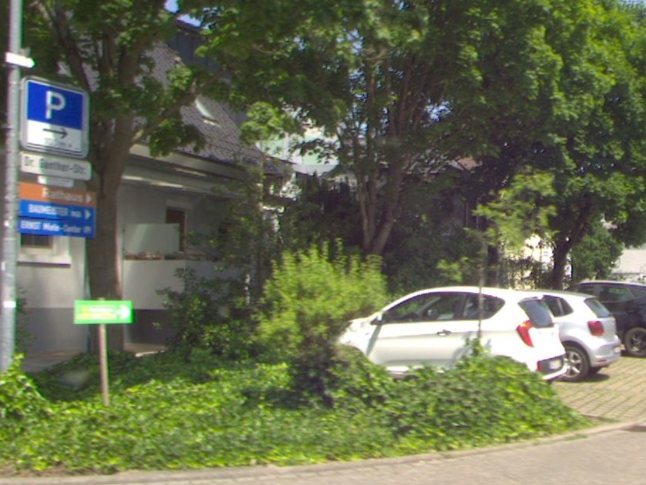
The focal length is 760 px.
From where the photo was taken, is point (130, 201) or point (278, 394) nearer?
point (278, 394)

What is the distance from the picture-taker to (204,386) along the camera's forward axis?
29.5 ft

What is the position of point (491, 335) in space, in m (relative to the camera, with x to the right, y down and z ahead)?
(2.27, 1.20, 10.04)

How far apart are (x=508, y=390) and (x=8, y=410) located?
15.3ft

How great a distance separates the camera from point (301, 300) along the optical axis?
780 centimetres

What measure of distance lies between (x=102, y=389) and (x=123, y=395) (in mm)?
478

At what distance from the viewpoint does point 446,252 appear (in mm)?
16671

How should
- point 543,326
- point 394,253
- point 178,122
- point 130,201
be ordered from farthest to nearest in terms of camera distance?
point 130,201
point 394,253
point 178,122
point 543,326

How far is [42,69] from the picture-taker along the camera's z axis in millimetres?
8621

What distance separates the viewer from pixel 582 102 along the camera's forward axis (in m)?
14.9

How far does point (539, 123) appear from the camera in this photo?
14.9 m

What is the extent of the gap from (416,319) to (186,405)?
12.8 ft

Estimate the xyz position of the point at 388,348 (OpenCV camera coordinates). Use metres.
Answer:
(0.96, 1.46, 10.88)

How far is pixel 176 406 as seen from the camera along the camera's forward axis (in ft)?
26.9

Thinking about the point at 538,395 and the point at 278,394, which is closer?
the point at 538,395

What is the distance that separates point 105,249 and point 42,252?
5777mm

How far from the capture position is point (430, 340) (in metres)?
10.5

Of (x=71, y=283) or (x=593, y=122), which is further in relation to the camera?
(x=593, y=122)

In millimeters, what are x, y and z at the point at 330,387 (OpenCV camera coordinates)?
(101, 1438, 7961)

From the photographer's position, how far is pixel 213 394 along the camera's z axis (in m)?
8.36

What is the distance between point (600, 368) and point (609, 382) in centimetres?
96

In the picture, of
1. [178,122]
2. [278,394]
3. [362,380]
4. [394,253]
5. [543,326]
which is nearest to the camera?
[362,380]

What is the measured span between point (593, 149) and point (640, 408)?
31.4ft
